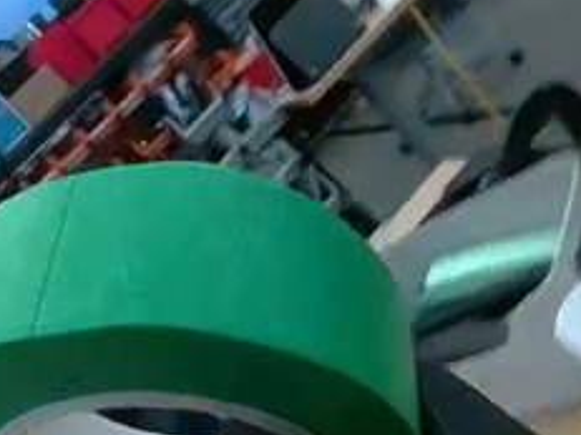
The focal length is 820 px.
[INFO] camera distance difference the spot at (x=247, y=56) vs the spot at (x=315, y=250): 2.33 m
[INFO] camera range to the spot at (x=453, y=335): 0.55 m
[INFO] the spot at (x=466, y=126) camera depth: 3.45 m
[INFO] distance the spot at (x=187, y=8) to the spot at (x=453, y=335): 1.99 m
[INFO] the spot at (x=282, y=209) depth value: 0.09 m
[INFO] true distance the spot at (x=267, y=287) to the spot at (x=315, y=250): 0.01 m
